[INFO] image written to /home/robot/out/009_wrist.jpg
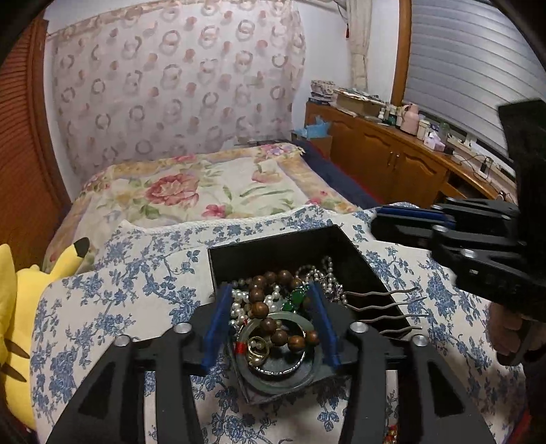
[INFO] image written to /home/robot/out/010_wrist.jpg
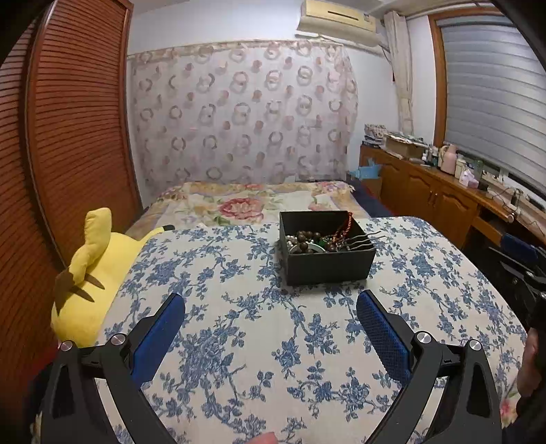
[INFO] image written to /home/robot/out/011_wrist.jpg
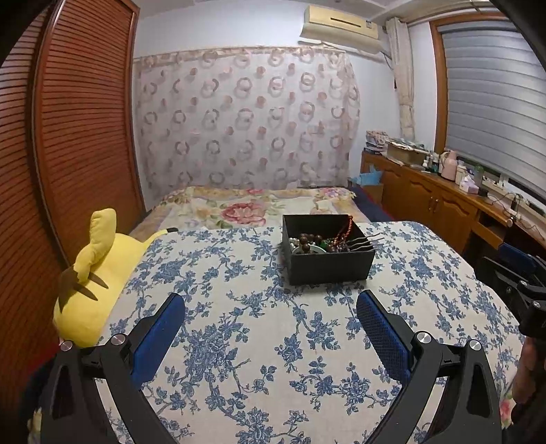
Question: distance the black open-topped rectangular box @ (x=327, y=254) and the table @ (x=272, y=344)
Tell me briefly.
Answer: roughly 0.139 m

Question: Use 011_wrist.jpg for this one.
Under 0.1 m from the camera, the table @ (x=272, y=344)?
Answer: nope

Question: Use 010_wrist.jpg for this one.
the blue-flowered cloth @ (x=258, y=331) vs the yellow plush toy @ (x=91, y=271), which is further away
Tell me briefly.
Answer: the yellow plush toy

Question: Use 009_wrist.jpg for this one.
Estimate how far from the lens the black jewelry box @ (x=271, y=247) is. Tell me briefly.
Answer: Estimated at 0.195 m.

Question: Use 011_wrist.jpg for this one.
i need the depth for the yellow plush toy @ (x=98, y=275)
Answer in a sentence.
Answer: That's 0.413 m.

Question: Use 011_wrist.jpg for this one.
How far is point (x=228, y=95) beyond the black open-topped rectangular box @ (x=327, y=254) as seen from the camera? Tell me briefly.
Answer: 1.499 m, approximately.

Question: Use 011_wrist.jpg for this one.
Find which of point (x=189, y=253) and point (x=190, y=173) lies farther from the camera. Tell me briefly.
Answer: Farther: point (x=190, y=173)

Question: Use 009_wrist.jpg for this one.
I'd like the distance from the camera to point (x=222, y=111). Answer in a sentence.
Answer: The depth is 1.692 m.

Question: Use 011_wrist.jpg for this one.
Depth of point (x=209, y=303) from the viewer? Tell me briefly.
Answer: Estimated at 0.270 m.

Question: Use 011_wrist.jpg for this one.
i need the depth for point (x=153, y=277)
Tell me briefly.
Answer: 0.309 m or so.

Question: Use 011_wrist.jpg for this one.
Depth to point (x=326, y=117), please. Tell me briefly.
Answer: Around 1.979 m.

